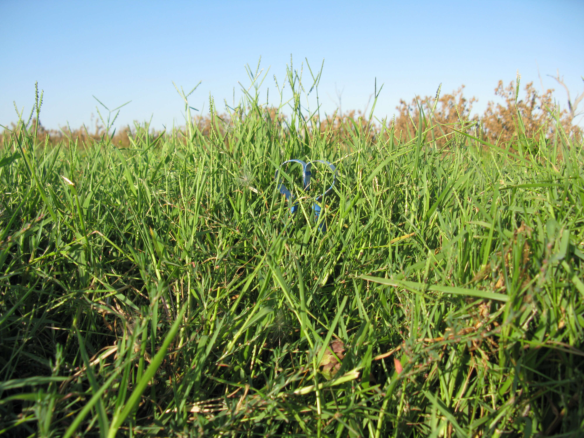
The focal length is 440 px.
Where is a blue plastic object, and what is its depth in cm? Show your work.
Pixel: (307, 187)
Edge pixels: (301, 159), (321, 230)
Span in pixels = √((321 - 301)² + (230 - 159)²) = 74 px
Actual span ≈ 9.4 cm
Distance from the camera = focal length · actual span / span in pixels = 440 · 9.4 / 74 = 55.9 cm
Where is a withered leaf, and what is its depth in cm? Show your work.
Pixel: (332, 359)
Edge pixels: (325, 378), (339, 339)
Span in pixels = √((339 - 325)² + (378 - 339)²) = 41 px
Actual span ≈ 3.8 cm
Distance from the camera = focal length · actual span / span in pixels = 440 · 3.8 / 41 = 40.8 cm
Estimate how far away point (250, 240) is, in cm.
49.4
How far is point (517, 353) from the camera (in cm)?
36.4
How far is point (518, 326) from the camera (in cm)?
35.6
